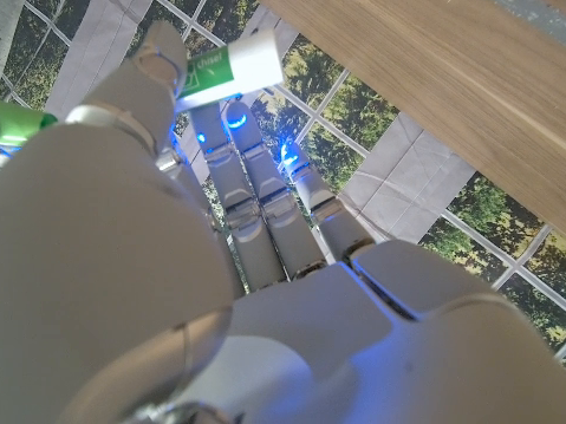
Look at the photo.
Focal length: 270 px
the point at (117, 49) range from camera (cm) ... 60
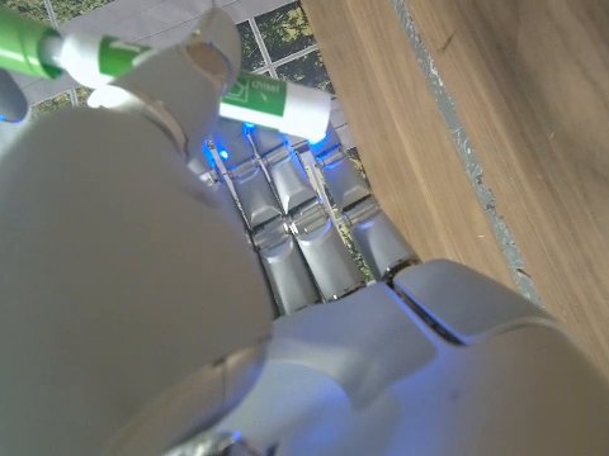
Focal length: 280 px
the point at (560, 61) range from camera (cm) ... 18
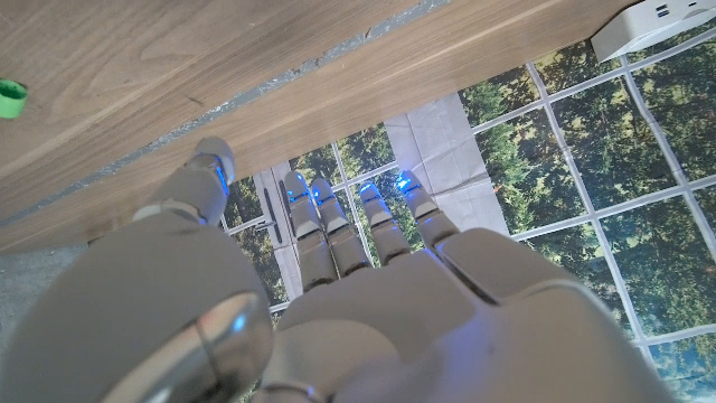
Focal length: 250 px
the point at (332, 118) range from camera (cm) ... 43
